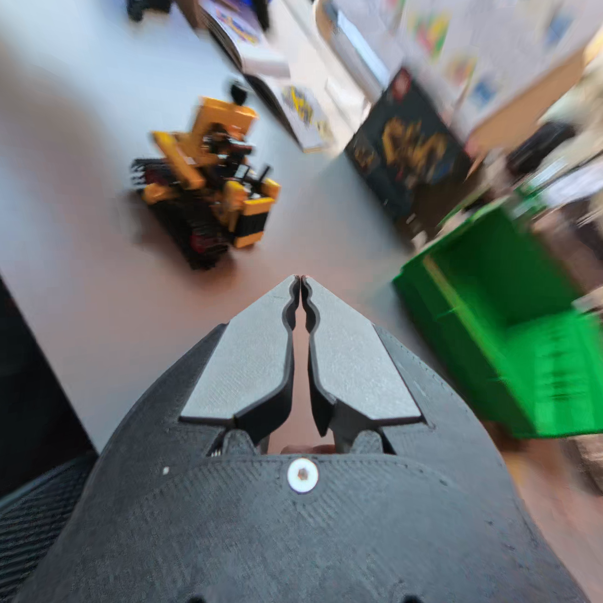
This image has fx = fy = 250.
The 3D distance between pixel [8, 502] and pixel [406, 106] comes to 459 millimeters.
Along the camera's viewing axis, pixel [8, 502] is 115 millimeters out.
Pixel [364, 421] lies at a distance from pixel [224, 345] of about 50 millimeters.
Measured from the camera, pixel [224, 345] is 86 millimeters away.
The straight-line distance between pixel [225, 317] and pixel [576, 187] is 2722 millimeters.
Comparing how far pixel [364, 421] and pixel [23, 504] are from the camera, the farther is pixel [23, 504].
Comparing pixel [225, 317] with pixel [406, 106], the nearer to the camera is pixel [225, 317].
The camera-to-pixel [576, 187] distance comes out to 1804 millimeters.
